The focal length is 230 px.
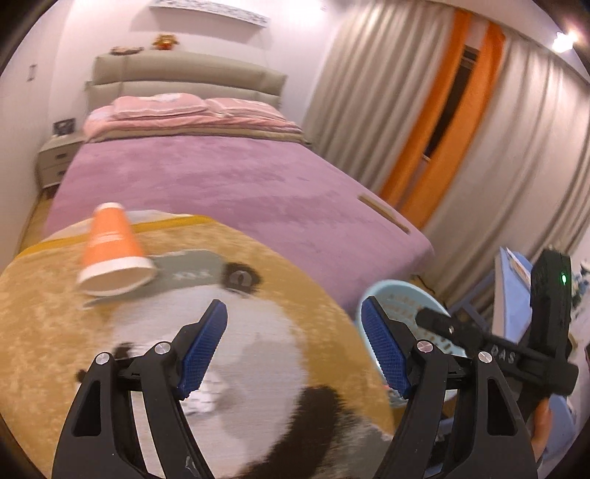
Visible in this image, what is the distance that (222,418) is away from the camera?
15.5cm

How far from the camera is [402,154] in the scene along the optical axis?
5.525 ft

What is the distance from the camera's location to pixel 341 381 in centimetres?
21.9

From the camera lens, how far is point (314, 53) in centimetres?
194.7

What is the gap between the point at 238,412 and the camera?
0.538 feet

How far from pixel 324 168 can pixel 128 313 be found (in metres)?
1.474

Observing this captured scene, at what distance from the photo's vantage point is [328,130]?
219.8 centimetres

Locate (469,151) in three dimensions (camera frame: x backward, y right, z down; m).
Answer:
(-1.250, 1.336, -0.713)

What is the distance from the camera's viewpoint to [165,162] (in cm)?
87.1

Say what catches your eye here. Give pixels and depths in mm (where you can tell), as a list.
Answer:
- wooden stick [383, 213]: 1156 mm
- orange paper cup [110, 251]: 189 mm
- yellow panda blanket [257, 279]: 294 mm
- purple bed [221, 184]: 860 mm
- blue table [512, 294]

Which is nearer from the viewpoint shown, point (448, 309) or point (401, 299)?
point (401, 299)

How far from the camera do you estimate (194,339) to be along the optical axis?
0.272 ft

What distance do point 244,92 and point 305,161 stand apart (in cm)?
107.8

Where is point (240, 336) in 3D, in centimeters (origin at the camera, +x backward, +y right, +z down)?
(-22.6, -5.8, 10.0)

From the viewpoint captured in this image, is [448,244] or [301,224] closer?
[301,224]

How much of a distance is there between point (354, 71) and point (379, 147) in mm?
909

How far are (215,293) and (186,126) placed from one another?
54.53 inches

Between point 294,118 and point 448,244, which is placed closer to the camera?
point 448,244
